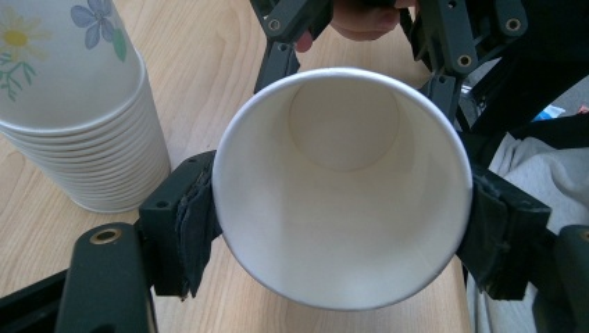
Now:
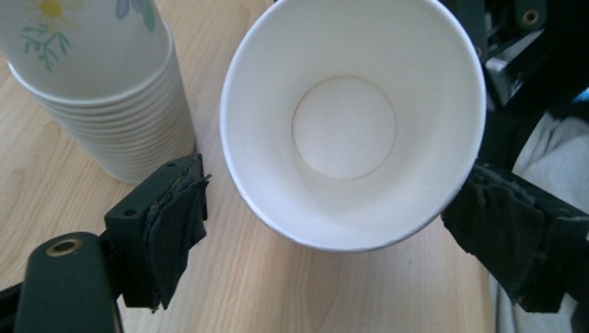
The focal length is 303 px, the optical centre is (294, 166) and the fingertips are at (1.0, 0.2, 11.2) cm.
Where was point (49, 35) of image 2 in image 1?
[13, 64]
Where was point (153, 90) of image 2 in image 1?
[125, 118]
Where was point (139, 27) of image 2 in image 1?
[110, 56]
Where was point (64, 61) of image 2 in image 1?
[29, 90]
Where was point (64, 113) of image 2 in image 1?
[28, 142]
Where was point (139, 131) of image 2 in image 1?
[110, 159]
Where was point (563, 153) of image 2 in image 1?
[524, 170]
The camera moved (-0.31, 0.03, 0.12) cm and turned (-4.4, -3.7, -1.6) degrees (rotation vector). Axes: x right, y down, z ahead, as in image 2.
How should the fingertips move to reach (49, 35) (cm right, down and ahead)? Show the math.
Same point in image 1: (13, 64)
Lens distortion: small
Corrected for the turn = (13, 64) rotated by (4.4, 3.7, 1.6) degrees = (43, 36)
Disparity in x = 43 - 49 = -6 px, too small to triangulate
Depth by eye ~ 10.8 cm
Right of the camera = (x - centre x) * depth / focal length = (49 - 294) * 10.8 / 303 = -8.7 cm
Down from the camera = (y - centre y) * depth / focal length = (35 - 166) * 10.8 / 303 = -4.7 cm
Offset = (right, down, depth) - fingertips = (-8.7, -4.7, 10.8) - (1.0, 0.2, 11.2) = (-9.7, -4.9, -0.4) cm
Between the fingers? no
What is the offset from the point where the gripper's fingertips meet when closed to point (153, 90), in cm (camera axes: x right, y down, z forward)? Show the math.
Same point in image 1: (125, 118)
Lens distortion: small
Corrected for the turn = (125, 118) rotated by (4.4, 3.7, 1.6) degrees = (149, 91)
Disparity in x = 149 - 153 = -4 px, too small to triangulate
Depth by eye ~ 15.1 cm
Right of the camera = (x - centre x) * depth / focal length = (153 - 294) * 15.1 / 303 = -7.0 cm
Down from the camera = (y - centre y) * depth / focal length = (90 - 166) * 15.1 / 303 = -3.8 cm
Offset = (right, down, depth) - fingertips = (-7.0, -3.8, 15.1) - (1.0, 0.2, 11.2) = (-8.0, -4.0, 3.9) cm
Between the fingers? no
